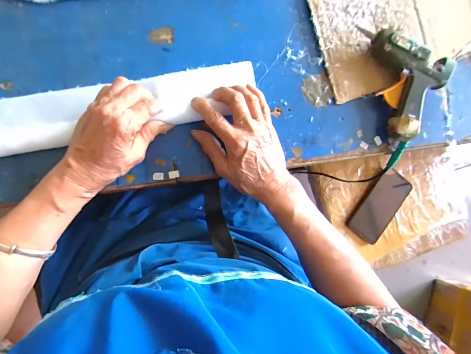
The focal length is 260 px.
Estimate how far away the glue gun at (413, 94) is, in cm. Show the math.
Edge pixels: (356, 26), (451, 75)
Real span parallel to the image plane ≈ 14.1 cm
Span in pixels = √((451 − 356)² + (75 − 26)²) = 107 px
Distance from the camera = focal length × real span ÷ span in pixels = 260 × 14.1 ÷ 107 = 34.3 cm
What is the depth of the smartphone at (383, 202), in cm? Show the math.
Edge pixels: (400, 174), (358, 235)
Real span parallel to the image plane ≈ 17.0 cm
Span in pixels = √((400 − 358)² + (235 − 174)²) = 74 px
Distance from the camera = focal length × real span ÷ span in pixels = 260 × 17.0 ÷ 74 = 59.7 cm
